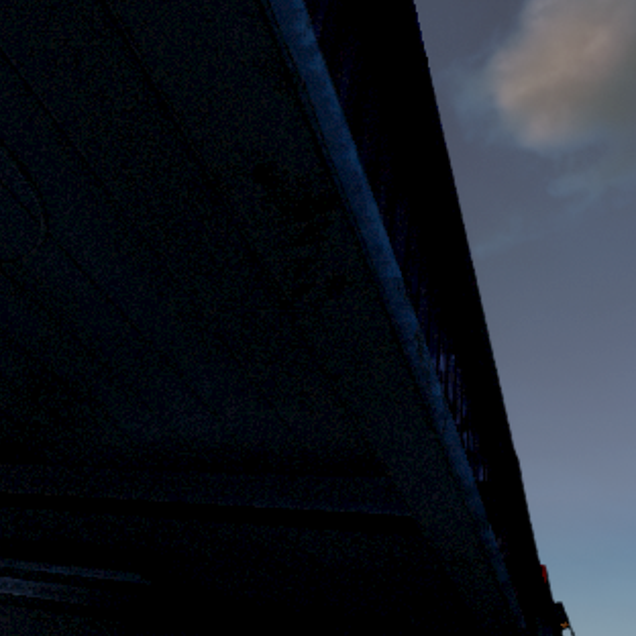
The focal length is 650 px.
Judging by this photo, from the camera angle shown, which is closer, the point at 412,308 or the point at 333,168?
the point at 333,168

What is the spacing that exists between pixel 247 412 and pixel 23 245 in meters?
1.25

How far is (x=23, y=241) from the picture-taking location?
214 cm

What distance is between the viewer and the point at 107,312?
7.99 feet

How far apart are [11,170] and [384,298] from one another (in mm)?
1157

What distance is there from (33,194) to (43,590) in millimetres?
7416

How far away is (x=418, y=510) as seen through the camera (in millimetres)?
2772

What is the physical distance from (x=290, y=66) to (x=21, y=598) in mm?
8503

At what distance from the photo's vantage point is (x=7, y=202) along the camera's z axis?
1989mm

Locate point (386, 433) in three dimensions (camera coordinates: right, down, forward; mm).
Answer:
(226, 389, 2218)

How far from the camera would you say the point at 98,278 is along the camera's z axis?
225 centimetres

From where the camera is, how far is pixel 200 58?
3.70ft

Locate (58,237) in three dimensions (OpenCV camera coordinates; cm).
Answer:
(-86, -27, 210)

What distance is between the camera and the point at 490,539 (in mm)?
3283

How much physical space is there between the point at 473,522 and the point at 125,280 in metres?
1.76

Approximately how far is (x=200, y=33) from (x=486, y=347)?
2117 millimetres

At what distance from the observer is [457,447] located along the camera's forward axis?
2542 millimetres

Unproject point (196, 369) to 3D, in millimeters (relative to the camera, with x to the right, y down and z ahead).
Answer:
(-510, 218, 2697)

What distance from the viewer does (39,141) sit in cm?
176
